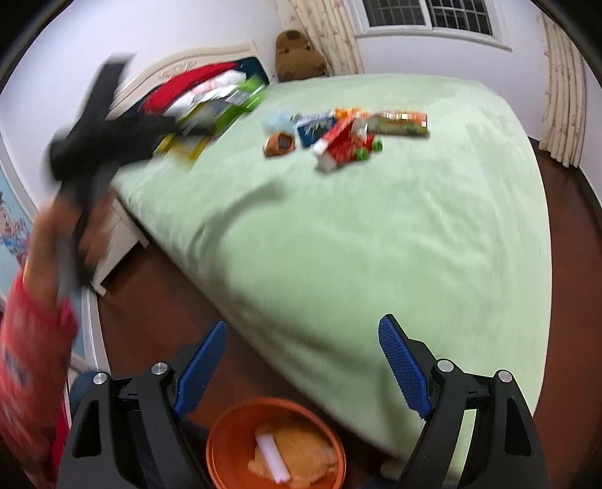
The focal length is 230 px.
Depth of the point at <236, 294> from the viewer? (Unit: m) 0.220 meters
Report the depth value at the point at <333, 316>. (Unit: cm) 16.1 centimeters
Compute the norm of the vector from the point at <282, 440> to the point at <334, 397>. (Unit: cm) 35.8 centimeters
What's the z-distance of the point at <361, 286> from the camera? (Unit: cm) 16.3 centimeters
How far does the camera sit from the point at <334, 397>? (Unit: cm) 16.5 centimeters
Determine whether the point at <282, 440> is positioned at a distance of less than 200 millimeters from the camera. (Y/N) N
